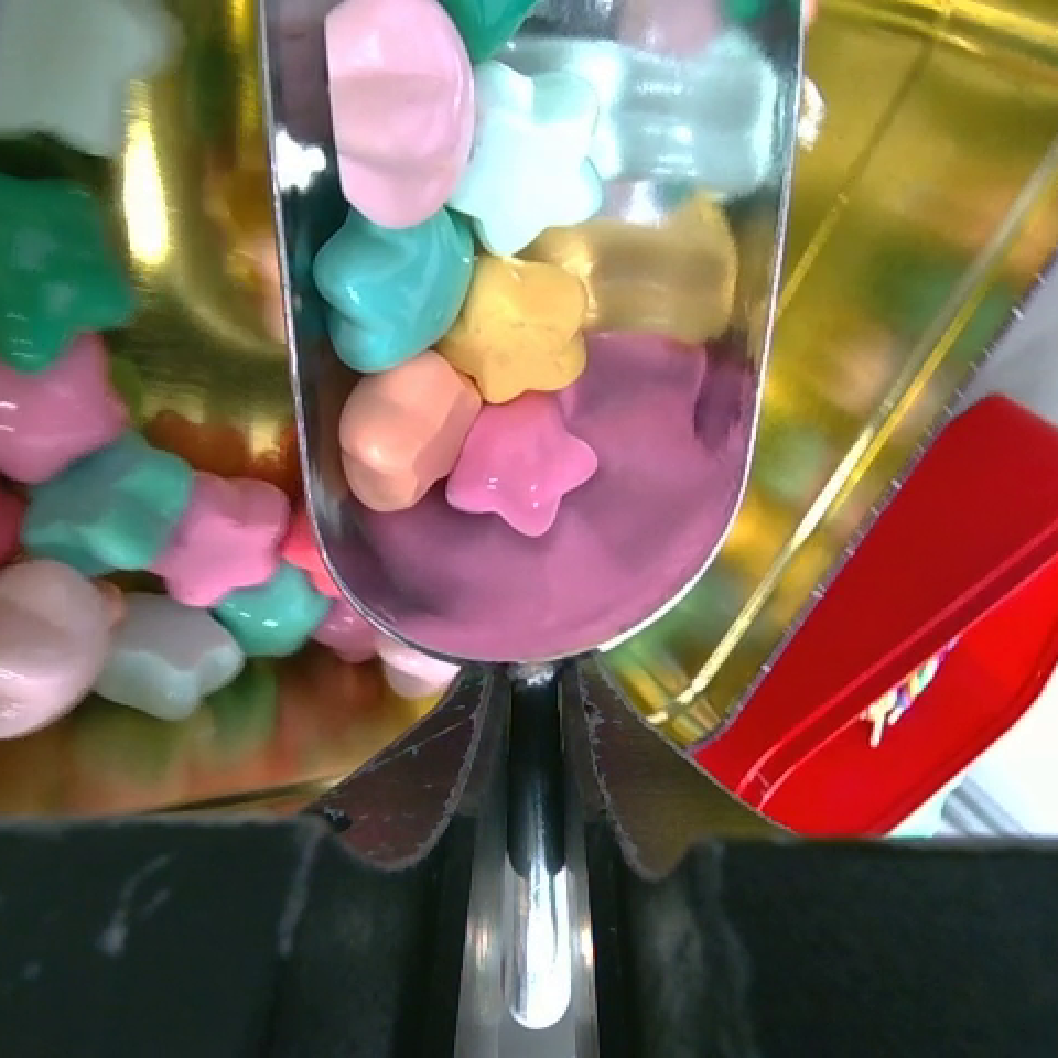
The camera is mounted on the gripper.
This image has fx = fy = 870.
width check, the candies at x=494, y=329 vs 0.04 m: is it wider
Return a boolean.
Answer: False
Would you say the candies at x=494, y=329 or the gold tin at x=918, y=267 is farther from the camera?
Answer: gold tin
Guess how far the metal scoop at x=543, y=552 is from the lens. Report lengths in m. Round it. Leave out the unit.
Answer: 0.13
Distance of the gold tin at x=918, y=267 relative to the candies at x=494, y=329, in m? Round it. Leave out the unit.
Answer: 0.10
